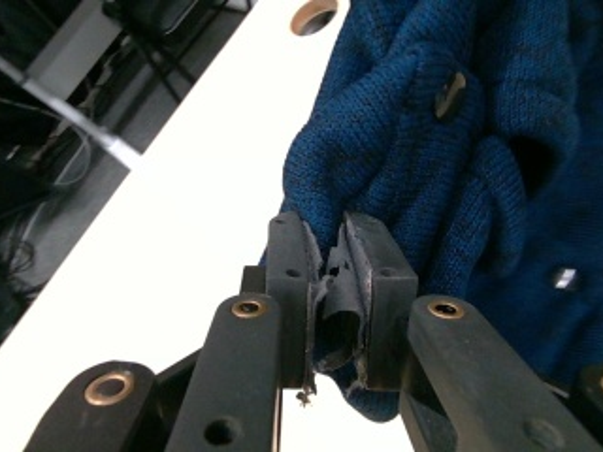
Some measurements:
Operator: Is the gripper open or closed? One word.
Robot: Closed
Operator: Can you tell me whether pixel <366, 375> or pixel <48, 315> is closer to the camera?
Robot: Pixel <366, 375>.
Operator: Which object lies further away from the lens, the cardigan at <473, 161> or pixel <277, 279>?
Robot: The cardigan at <473, 161>.
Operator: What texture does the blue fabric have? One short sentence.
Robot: It has a ribbed, knitted texture.
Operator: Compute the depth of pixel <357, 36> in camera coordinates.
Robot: Around 124 mm.
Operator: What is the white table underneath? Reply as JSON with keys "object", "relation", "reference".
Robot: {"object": "white table", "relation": "under", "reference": "blue knitted garment"}
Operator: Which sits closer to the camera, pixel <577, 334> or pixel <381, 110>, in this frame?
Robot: Pixel <381, 110>.
